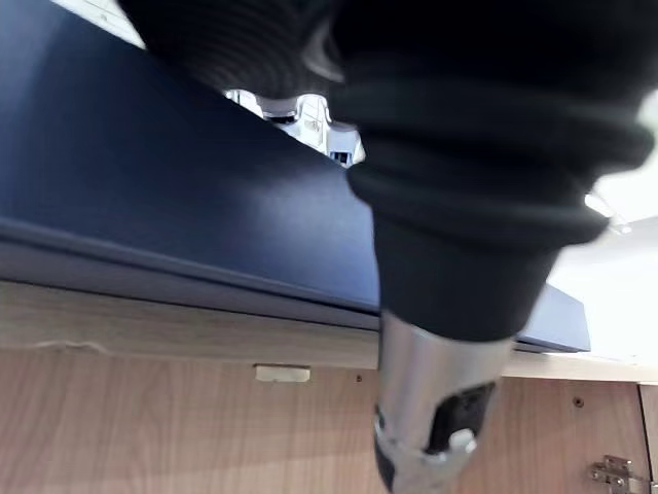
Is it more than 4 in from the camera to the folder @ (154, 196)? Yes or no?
No
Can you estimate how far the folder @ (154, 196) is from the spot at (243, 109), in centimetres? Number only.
3.4
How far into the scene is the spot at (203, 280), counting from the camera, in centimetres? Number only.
6.8
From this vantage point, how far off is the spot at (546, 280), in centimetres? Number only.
6.7
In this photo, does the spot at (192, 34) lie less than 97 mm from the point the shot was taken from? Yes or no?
Yes
